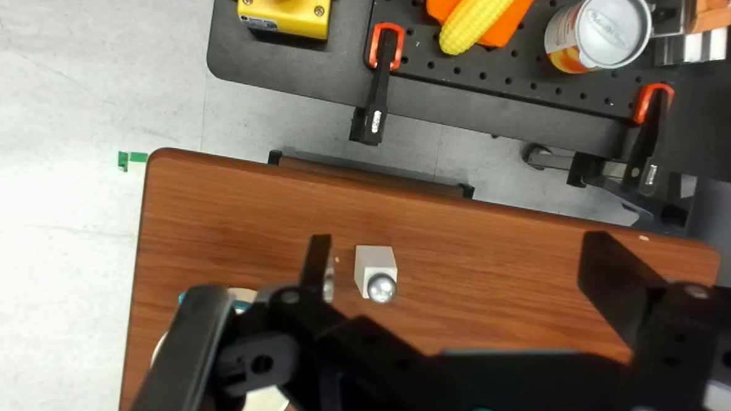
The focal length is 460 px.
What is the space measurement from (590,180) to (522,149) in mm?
747

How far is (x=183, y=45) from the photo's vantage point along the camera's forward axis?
3.573ft

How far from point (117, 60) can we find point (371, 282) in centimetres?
99.6

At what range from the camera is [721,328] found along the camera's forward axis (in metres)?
0.10

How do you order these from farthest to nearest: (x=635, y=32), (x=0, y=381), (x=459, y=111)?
(x=0, y=381)
(x=459, y=111)
(x=635, y=32)

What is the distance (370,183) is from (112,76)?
91.8cm

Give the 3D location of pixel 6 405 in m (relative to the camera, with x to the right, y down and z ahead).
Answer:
(-0.956, 0.534, 1.245)

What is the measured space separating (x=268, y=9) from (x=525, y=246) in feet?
1.08

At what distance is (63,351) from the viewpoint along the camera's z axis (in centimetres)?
122.7

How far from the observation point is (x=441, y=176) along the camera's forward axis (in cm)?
119.3

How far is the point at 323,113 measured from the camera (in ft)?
3.75

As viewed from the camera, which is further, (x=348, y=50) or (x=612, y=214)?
(x=612, y=214)

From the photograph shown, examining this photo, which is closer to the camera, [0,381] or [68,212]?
[68,212]

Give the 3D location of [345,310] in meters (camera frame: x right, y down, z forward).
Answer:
(-0.021, 0.107, 0.465)

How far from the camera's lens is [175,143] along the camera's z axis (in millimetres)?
1132

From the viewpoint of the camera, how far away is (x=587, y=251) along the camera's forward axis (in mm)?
156

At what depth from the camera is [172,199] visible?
0.43 m

